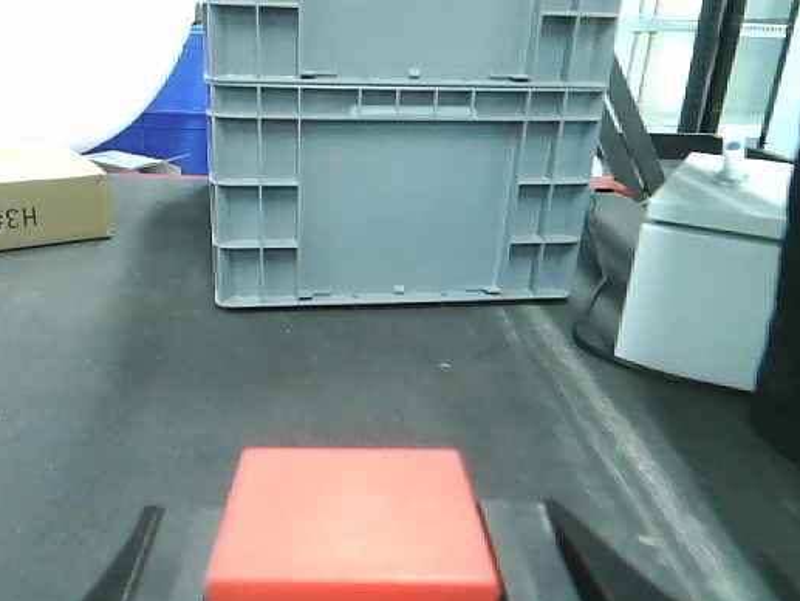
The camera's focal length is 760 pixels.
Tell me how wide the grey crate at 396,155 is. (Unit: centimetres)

roughly 21.6cm

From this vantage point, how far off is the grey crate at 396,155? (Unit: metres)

roughly 0.764m

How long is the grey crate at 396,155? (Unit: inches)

roughly 15.1in

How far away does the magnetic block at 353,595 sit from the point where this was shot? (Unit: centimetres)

roughly 8.8cm

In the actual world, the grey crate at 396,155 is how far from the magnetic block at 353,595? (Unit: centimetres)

roughly 71.2cm

